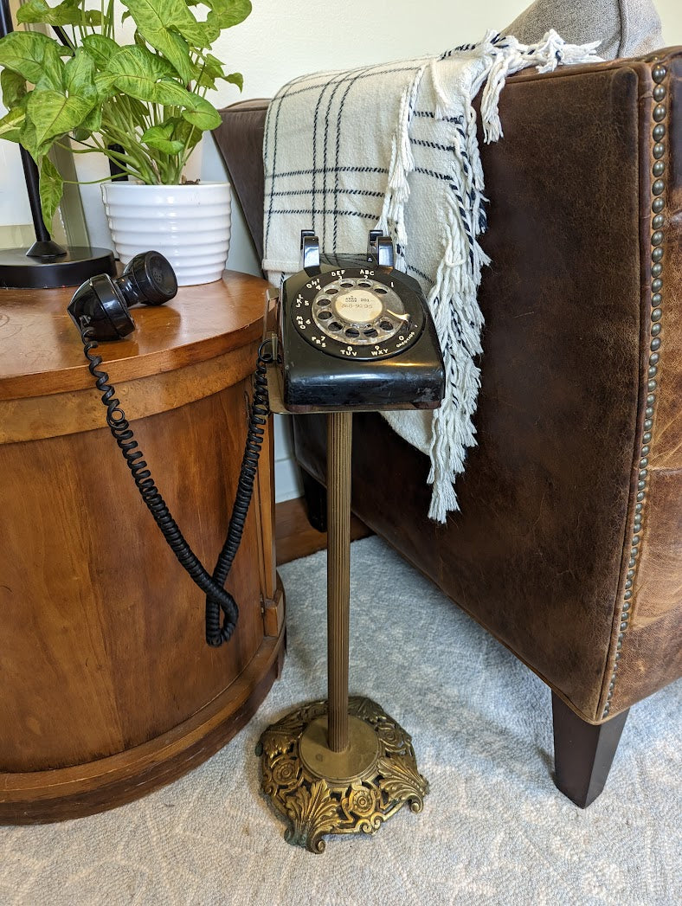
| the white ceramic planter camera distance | 4 ft |
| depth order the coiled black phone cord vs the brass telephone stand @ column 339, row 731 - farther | the brass telephone stand |
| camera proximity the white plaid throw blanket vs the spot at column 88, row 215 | the white plaid throw blanket |
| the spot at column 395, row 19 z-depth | 6 ft |
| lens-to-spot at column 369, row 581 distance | 6 ft |
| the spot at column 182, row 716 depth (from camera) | 4 ft |
